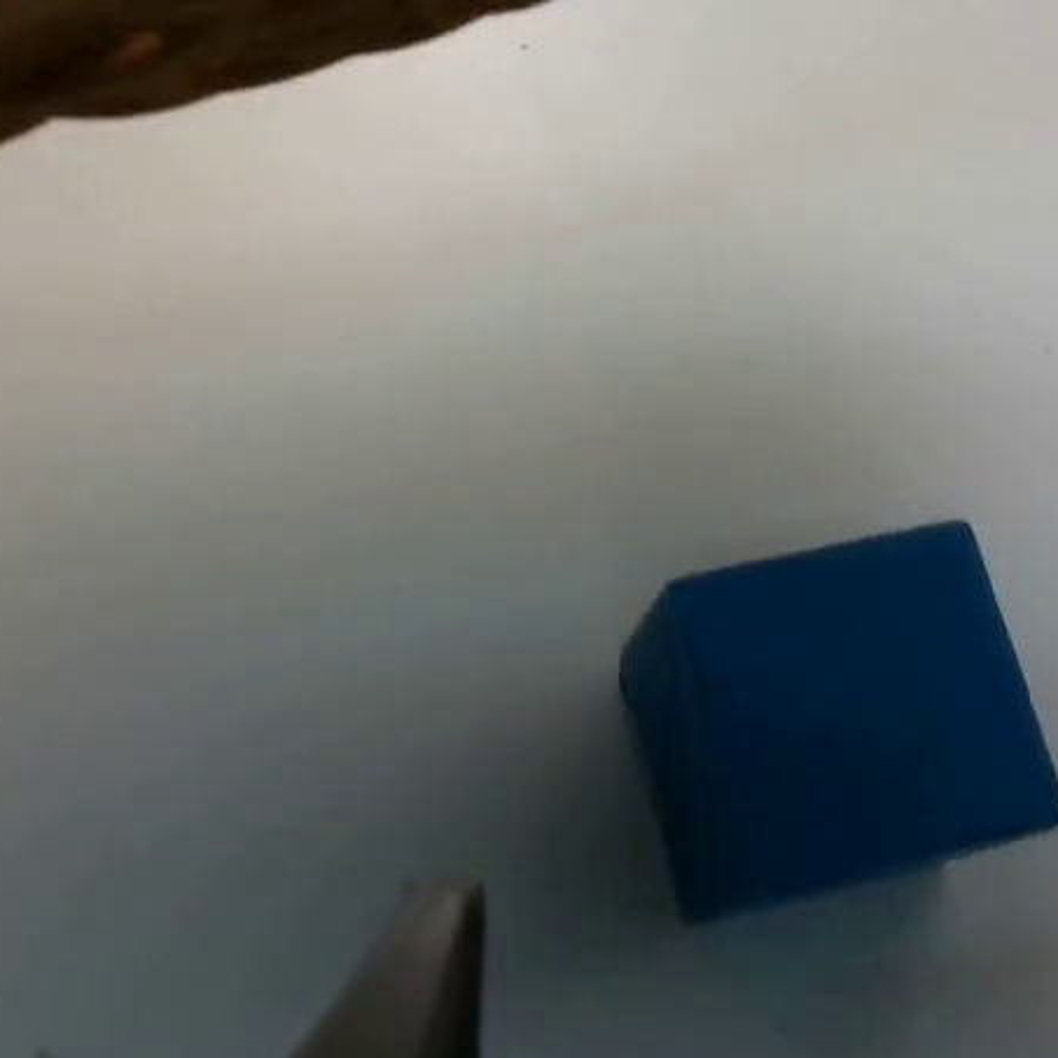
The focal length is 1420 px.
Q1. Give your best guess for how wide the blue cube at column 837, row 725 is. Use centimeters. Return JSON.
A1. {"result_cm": 6.4}

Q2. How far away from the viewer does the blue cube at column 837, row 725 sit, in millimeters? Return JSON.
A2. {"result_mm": 203}

